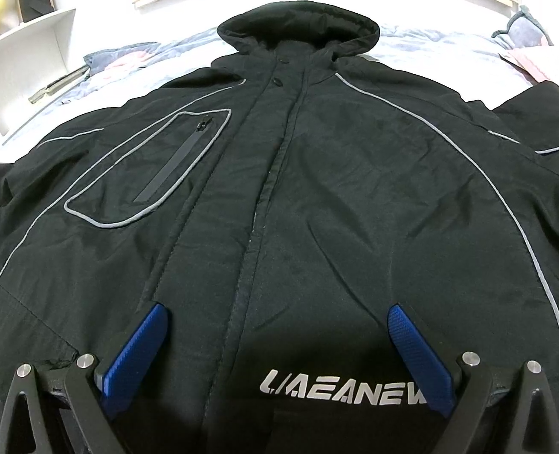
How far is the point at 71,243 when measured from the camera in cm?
13.5

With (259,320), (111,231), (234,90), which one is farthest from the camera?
(234,90)

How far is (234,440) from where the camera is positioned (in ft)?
0.225

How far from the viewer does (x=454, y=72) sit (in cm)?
34.9

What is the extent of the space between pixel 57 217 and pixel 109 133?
0.137 meters

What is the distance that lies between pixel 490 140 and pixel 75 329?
1.027 feet

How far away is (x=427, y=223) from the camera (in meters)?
0.119

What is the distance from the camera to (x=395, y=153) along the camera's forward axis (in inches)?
6.43

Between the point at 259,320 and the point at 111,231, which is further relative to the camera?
the point at 111,231

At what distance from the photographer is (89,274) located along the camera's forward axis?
11.8 centimetres

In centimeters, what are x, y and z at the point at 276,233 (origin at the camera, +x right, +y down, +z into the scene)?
(-0.2, 0.3, 12.9)

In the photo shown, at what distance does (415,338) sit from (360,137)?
0.149 meters

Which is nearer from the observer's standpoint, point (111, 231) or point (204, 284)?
point (204, 284)

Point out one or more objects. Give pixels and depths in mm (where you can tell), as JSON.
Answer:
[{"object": "large black hooded jacket", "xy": [322, 200], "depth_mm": 142}, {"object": "pink pillow", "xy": [544, 69]}, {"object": "white logo", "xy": [344, 391], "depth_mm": 81}]

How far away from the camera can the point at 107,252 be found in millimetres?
129

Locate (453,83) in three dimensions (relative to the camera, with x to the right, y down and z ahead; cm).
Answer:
(28.9, -23.7, 31.2)

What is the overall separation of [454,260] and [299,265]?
75 millimetres

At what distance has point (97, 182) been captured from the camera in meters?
0.182
